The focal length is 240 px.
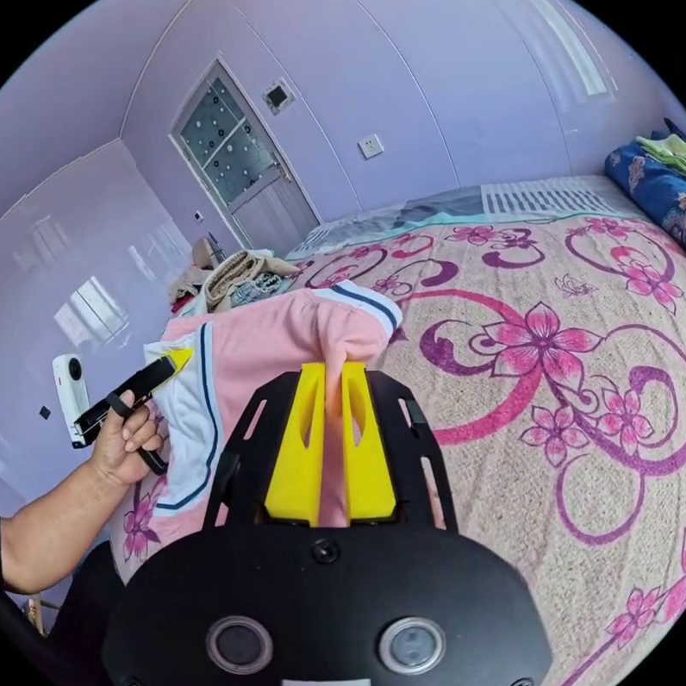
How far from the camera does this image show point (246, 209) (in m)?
1.795

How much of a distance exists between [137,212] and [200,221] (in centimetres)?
84.3

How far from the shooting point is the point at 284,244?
1884mm

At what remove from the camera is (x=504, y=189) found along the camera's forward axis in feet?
2.613

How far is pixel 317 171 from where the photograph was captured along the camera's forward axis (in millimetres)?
1309

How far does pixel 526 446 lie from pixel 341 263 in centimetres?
71.4

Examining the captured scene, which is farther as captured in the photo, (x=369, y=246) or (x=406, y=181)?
(x=406, y=181)

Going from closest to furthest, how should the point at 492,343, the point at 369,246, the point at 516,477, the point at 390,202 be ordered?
the point at 516,477
the point at 492,343
the point at 369,246
the point at 390,202

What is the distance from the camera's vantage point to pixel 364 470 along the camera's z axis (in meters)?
0.067

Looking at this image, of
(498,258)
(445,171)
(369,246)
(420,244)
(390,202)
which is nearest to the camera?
(498,258)

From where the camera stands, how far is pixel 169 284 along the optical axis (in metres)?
2.317

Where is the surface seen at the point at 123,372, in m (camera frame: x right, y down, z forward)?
(-2.278, 0.257, 1.891)

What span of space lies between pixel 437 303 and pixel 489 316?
0.092 metres

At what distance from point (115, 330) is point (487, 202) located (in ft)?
10.080

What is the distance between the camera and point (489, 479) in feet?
0.559

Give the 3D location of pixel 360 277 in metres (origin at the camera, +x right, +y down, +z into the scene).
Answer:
(0.045, -0.166, 0.604)

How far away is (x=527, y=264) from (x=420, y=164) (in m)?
1.007

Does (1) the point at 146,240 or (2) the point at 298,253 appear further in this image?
(1) the point at 146,240

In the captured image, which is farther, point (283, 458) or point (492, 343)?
point (492, 343)

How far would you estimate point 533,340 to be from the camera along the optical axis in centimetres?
25.8

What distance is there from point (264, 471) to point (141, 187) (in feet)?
11.100

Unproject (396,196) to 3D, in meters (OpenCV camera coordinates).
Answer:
(0.304, -0.817, 1.217)

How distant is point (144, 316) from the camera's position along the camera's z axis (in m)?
2.093
